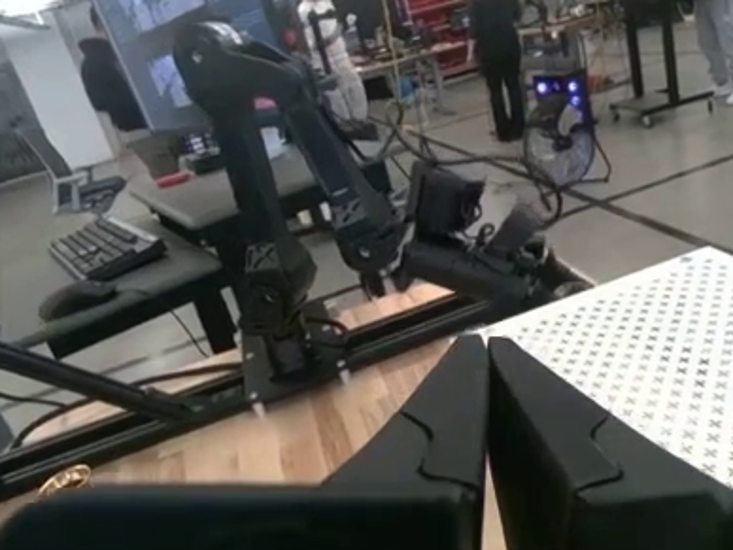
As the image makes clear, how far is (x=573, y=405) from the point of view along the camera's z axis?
0.243 feet

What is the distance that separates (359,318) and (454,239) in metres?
0.27

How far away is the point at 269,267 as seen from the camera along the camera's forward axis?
27.81 inches

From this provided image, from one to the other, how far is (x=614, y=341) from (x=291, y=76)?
1.345 ft

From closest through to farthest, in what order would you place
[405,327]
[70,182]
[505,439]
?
1. [505,439]
2. [405,327]
3. [70,182]

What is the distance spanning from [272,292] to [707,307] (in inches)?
18.53

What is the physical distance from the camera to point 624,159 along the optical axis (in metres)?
3.80

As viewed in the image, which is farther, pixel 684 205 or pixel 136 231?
pixel 684 205

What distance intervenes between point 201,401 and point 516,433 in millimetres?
726

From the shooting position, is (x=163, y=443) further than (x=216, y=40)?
Yes

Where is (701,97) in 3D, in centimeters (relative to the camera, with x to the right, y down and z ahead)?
(257.3, -136.2, 443.4)

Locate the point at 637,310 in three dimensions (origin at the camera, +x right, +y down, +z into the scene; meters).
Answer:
(0.192, 0.026, 0.420)

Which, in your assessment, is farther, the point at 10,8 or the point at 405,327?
the point at 10,8

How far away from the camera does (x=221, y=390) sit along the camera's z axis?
77.8 cm

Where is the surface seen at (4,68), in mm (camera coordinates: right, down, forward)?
(-2761, -1588, 4956)

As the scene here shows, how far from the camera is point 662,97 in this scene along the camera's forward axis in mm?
4624

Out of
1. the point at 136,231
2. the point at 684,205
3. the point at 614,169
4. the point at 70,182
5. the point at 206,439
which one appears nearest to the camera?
the point at 206,439

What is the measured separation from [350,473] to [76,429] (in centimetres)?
81.6

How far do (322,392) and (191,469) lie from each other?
0.16m

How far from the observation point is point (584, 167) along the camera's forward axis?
143.85 inches

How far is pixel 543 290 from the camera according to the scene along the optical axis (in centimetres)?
64.5

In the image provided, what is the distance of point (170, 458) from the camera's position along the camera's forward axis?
70.9 centimetres

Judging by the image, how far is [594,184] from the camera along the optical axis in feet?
11.73
